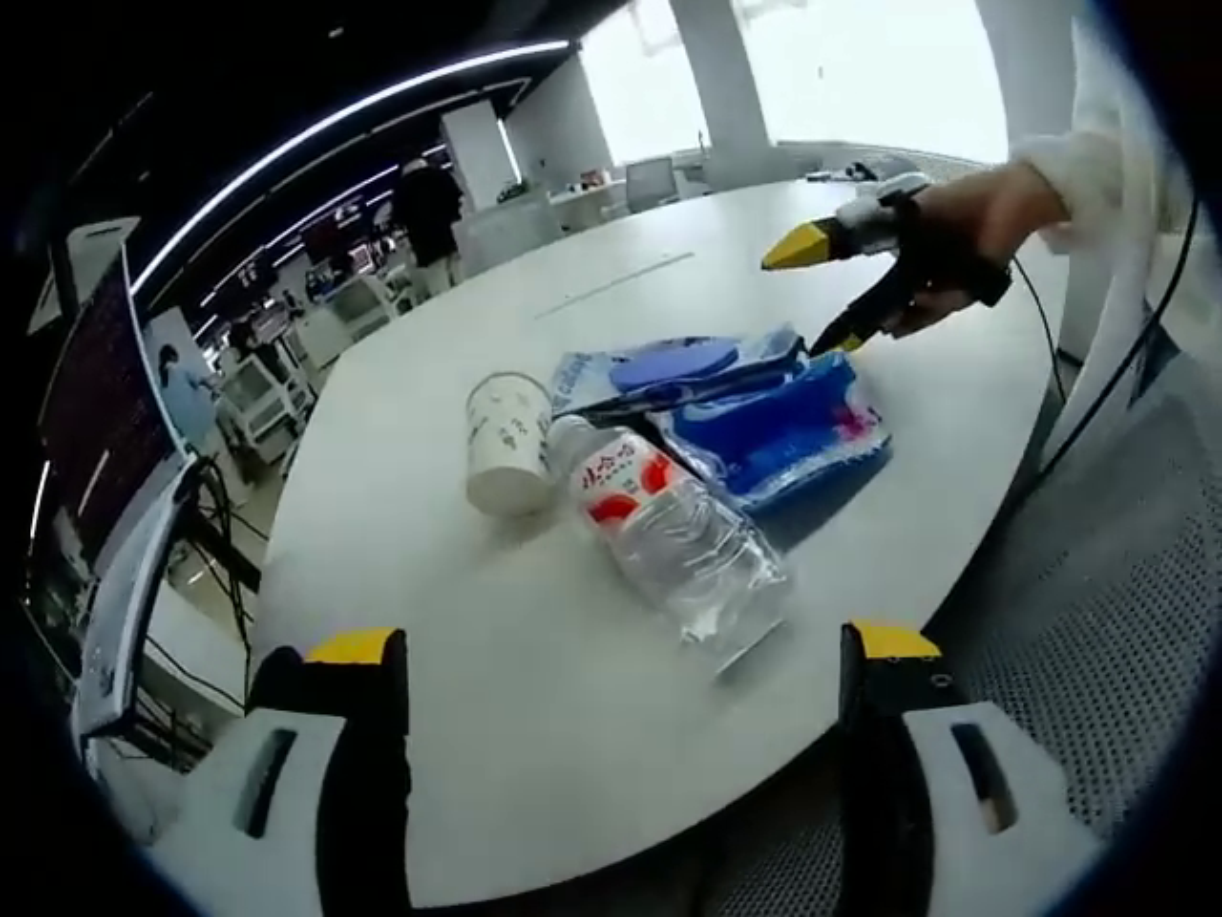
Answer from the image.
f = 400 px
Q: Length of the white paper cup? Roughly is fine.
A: 10 cm
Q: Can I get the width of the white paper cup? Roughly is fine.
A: 5 cm
